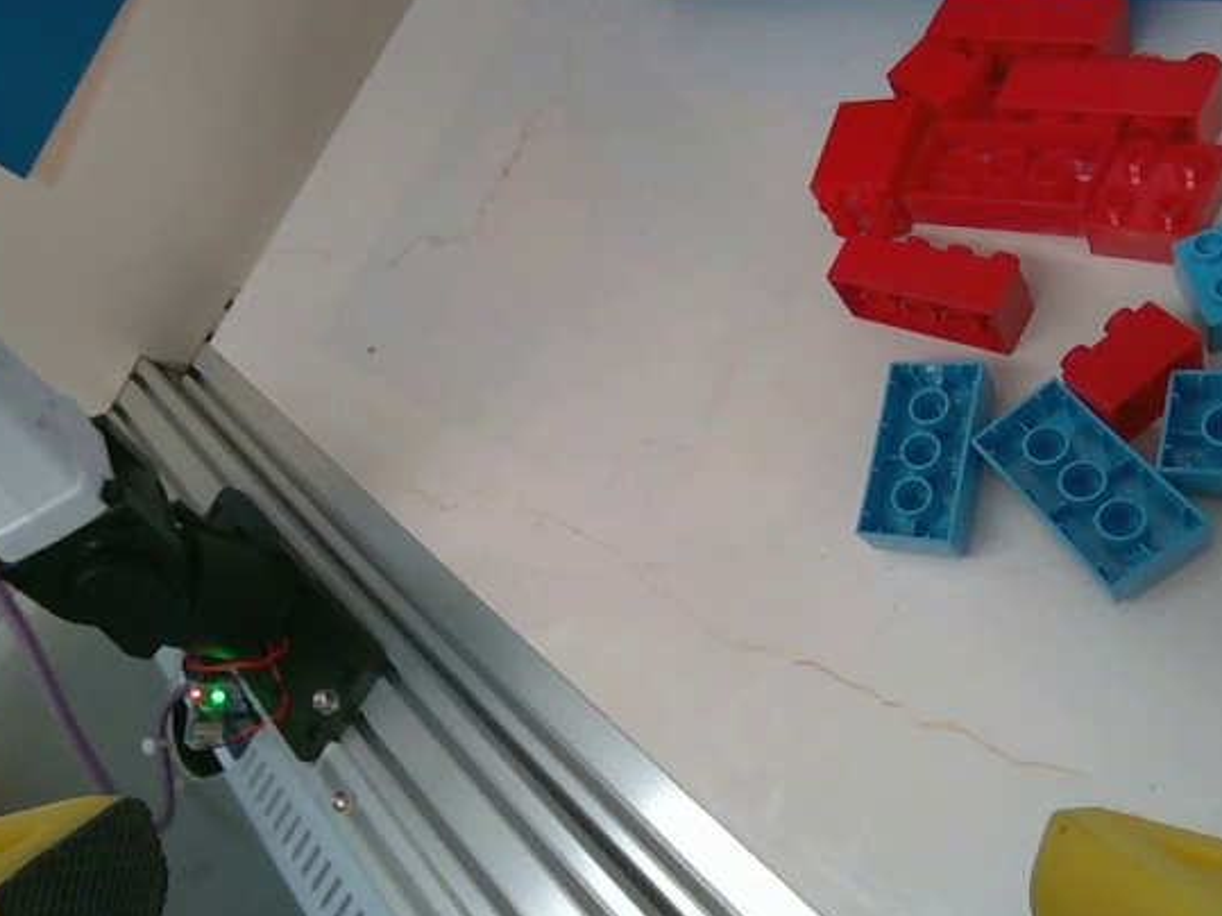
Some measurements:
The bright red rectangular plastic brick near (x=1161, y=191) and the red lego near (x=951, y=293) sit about three inches from each other.
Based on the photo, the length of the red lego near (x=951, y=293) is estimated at three inches.
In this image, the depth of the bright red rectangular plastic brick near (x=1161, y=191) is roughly eleven inches.
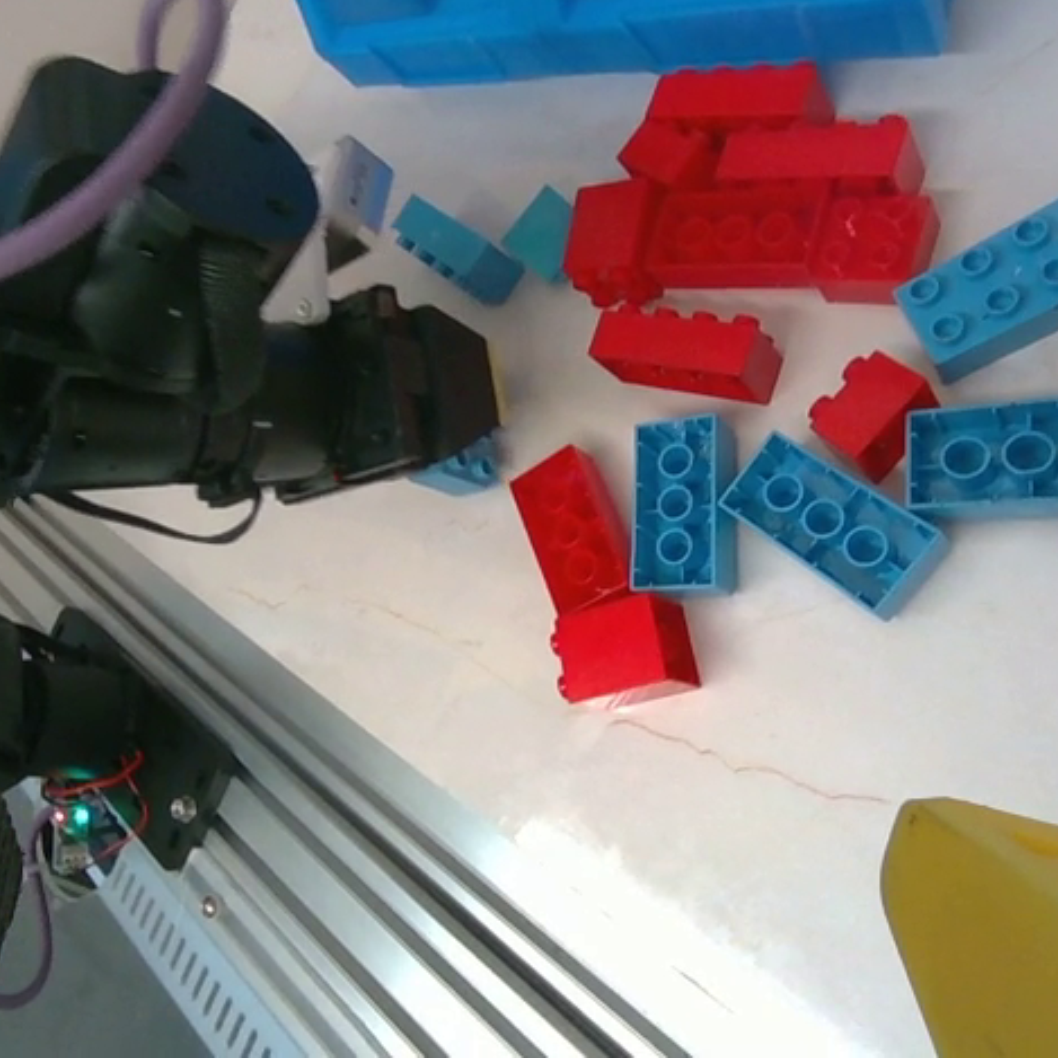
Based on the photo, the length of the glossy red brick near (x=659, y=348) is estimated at three inches.
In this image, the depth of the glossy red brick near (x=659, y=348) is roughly thirteen inches.
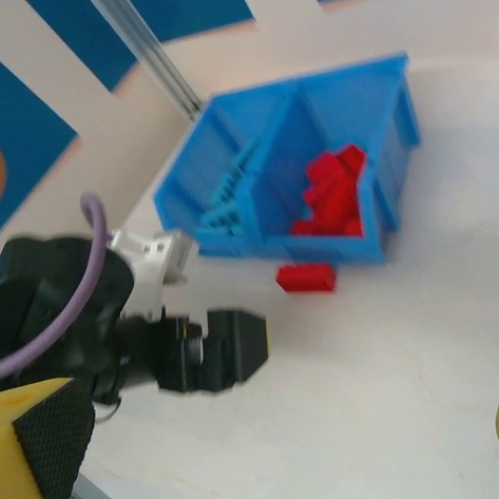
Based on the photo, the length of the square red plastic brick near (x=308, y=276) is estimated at three inches.
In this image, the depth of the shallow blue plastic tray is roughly twenty-one inches.
